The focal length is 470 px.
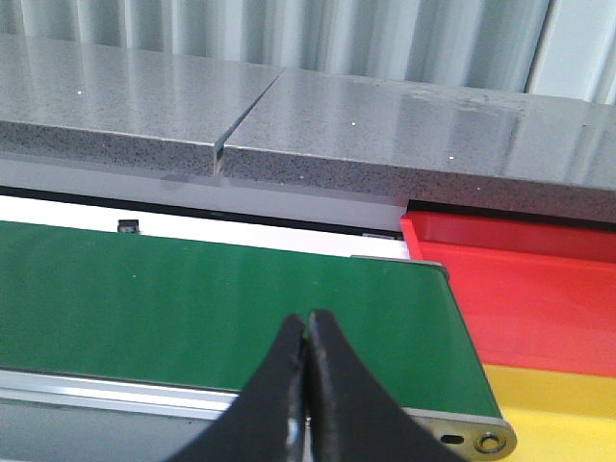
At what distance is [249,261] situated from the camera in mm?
360

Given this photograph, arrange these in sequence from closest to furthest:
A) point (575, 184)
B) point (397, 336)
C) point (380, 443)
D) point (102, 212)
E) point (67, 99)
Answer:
1. point (380, 443)
2. point (397, 336)
3. point (575, 184)
4. point (102, 212)
5. point (67, 99)

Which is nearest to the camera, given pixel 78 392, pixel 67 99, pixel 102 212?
pixel 78 392

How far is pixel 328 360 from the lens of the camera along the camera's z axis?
0.088m

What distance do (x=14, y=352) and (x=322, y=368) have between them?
0.236 metres

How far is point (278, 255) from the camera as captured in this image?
37.0 centimetres

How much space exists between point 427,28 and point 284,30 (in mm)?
322

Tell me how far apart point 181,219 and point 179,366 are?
31.7 centimetres

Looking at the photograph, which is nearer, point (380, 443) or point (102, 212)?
point (380, 443)

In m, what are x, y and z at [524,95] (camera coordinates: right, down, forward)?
(0.459, -0.260, 1.001)

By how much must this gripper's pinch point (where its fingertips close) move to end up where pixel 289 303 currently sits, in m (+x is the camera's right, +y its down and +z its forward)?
(-0.014, 0.024, 0.201)

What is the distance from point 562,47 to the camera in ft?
3.321

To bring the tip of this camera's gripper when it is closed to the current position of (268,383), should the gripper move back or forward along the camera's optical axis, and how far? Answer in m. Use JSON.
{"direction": "back", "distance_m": 0.036}

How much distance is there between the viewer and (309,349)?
0.305 ft

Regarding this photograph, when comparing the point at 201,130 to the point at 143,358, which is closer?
the point at 143,358

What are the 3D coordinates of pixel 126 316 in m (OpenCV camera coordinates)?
(-0.109, 0.059, 0.290)

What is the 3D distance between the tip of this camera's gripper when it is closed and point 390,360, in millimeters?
175

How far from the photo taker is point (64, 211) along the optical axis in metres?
0.549

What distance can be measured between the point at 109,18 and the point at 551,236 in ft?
3.477

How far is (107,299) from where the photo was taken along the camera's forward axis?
11.90 inches

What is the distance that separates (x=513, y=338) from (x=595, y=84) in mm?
856

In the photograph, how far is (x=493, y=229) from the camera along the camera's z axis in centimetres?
54.1

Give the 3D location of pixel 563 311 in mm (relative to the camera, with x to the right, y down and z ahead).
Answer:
(246, 87, 455)

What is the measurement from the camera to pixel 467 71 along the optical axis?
107.9cm

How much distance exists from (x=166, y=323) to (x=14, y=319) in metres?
0.086

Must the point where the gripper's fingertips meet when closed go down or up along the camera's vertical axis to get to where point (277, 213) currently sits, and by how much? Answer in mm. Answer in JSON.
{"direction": "up", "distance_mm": 40}

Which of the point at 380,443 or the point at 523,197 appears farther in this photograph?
the point at 523,197
